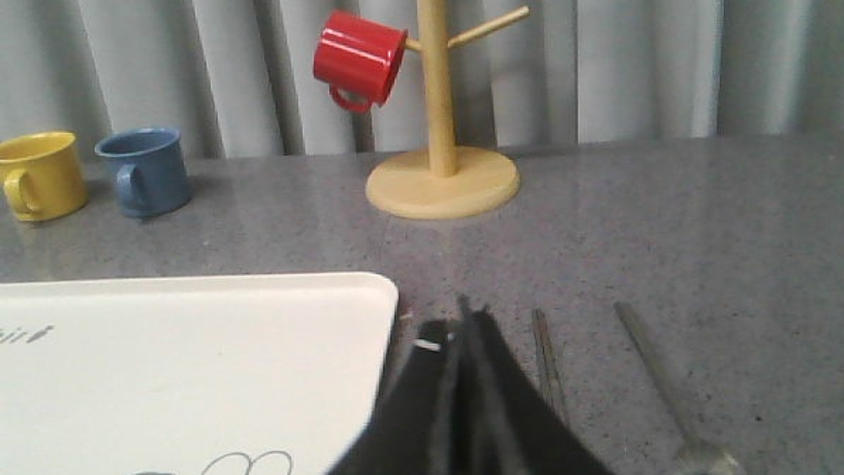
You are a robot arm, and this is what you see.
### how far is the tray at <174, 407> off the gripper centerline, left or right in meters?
0.166 meters left

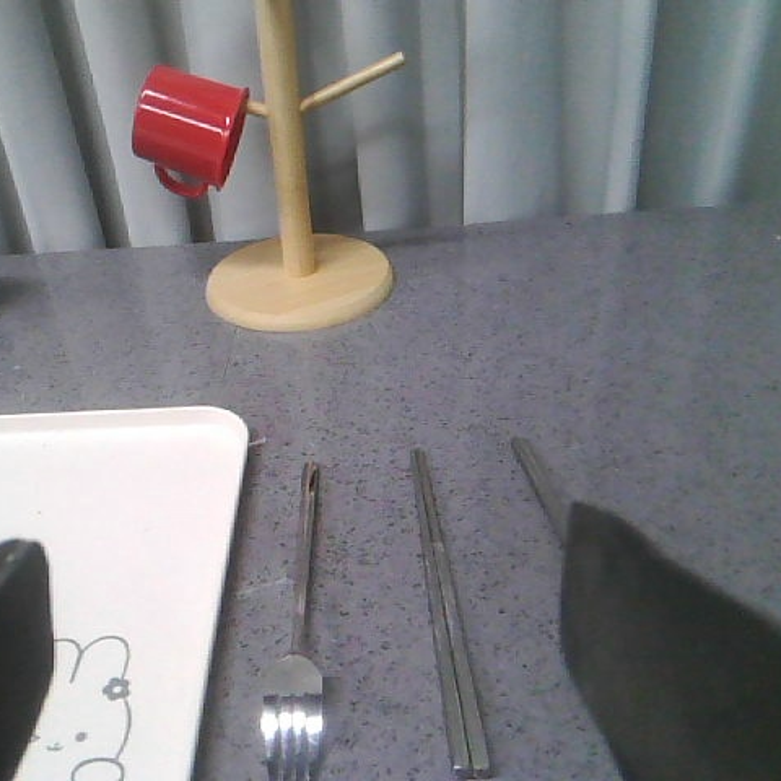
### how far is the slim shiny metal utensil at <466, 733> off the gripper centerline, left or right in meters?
0.062 meters right

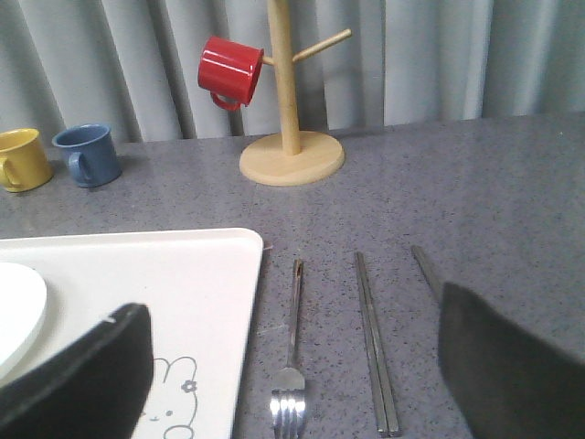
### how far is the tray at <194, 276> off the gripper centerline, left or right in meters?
0.100 meters left

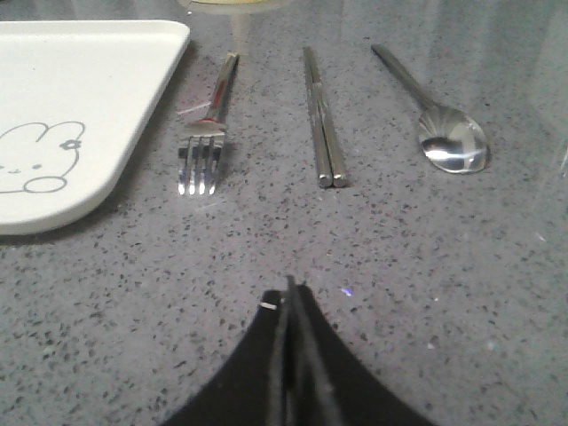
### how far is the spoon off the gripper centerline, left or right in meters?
0.089 meters right

